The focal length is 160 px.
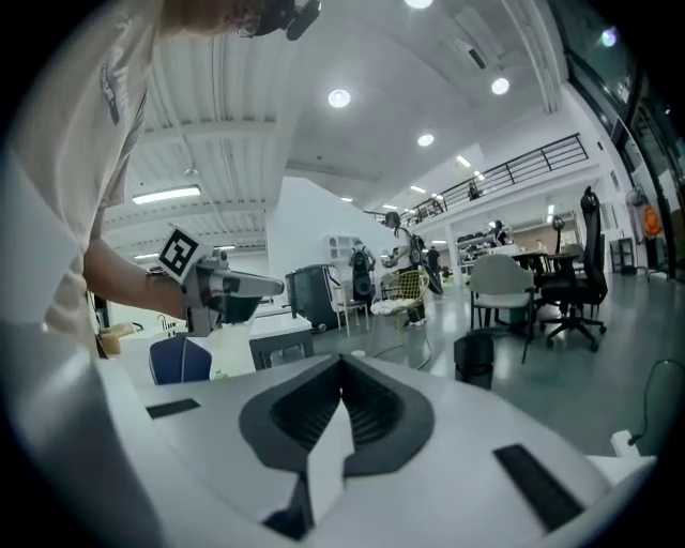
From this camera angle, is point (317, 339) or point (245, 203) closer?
point (317, 339)

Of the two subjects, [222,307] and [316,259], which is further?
[316,259]

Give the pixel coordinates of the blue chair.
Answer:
(181, 360)

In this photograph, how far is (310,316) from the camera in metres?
2.365

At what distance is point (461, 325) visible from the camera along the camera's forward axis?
170.0 cm

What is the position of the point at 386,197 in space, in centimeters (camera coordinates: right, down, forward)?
(203.3, -383.8, 739.6)

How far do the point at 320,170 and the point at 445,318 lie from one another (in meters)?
6.421

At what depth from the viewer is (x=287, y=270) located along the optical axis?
293.6 centimetres

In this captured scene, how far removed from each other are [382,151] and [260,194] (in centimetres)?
477.0

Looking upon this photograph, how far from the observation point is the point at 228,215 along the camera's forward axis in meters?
3.064

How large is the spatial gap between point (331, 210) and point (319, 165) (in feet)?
10.362

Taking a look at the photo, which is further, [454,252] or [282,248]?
[454,252]

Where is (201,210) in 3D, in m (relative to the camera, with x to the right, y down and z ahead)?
(-2.820, -1.272, 2.419)

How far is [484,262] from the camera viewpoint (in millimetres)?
869

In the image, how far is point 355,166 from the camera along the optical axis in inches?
225.66

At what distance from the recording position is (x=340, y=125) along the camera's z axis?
3.820 metres

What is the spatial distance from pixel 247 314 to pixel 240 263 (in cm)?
524.5

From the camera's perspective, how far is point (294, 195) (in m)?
3.421
